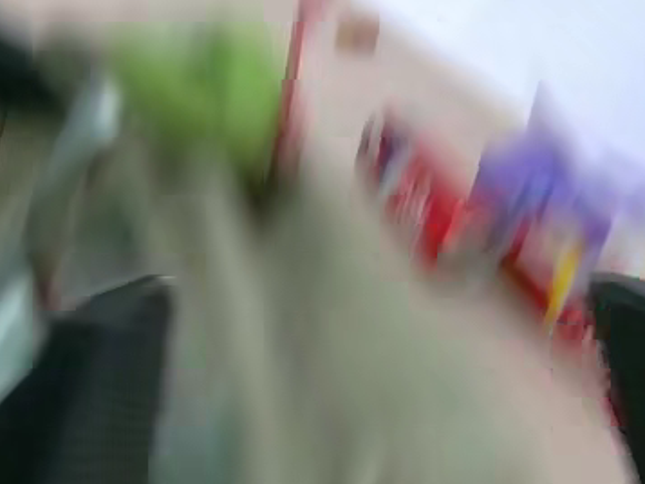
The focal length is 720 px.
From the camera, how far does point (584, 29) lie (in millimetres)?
765

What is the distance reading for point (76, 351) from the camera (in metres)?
0.075

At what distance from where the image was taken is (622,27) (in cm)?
73.5

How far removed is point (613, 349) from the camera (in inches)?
3.85

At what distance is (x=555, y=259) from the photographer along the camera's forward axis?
0.474 metres

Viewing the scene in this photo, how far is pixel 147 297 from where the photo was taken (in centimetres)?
9.4

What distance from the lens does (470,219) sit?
1.534ft

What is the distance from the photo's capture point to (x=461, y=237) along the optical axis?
1.539 ft
